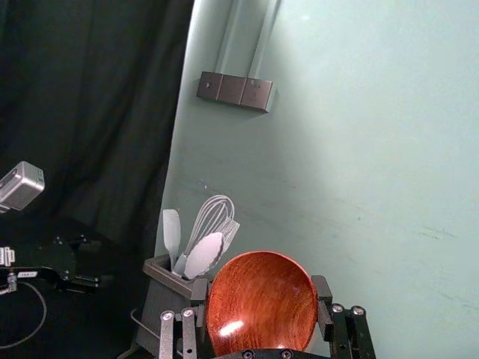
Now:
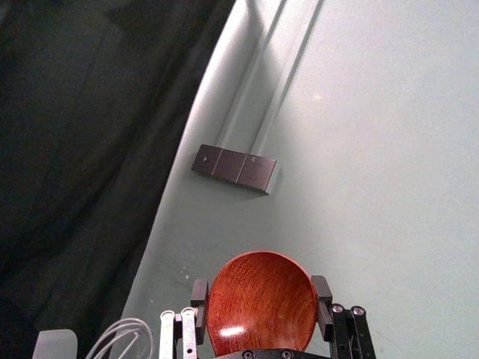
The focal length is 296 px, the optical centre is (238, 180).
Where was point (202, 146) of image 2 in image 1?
[203, 73]
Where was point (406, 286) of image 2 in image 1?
[377, 173]
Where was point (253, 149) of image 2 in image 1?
[250, 72]
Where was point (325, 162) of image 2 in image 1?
[315, 80]
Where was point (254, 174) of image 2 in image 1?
[254, 96]
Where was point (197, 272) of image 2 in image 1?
[214, 182]
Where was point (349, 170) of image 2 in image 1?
[336, 85]
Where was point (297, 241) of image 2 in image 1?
[294, 149]
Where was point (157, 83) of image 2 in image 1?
[153, 13]
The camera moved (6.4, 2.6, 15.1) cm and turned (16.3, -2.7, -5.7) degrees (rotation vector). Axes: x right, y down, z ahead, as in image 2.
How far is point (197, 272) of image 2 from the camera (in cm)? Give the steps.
Same point in image 1: (214, 182)
Lens distortion: small
Corrected for the turn = (214, 182) rotated by (-16.3, 2.7, 5.7) degrees = (223, 267)
Shift in x = 223 - 197 = 26 px
Pixels from centre = 223 - 238 = -15 px
Depth = (focal length * move right - pixels from centre * move ahead) / shift = (296 * 6.4 - (-15) * 15.1) / 26 = (1894.4 - (-226.5)) / 26 = 2120.9 / 26 = 81.6 cm
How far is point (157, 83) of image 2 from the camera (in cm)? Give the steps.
Same point in image 1: (153, 13)
Lens distortion: small
Corrected for the turn = (153, 13) rotated by (-16.3, 2.7, 5.7) degrees = (187, 106)
Shift in x = 187 - 157 = 30 px
Pixels from centre = 187 - 238 = -51 px
Depth = (focal length * move right - pixels from centre * move ahead) / shift = (296 * 6.4 - (-51) * 15.1) / 30 = (1894.4 - (-770.1)) / 30 = 2664.5 / 30 = 88.8 cm
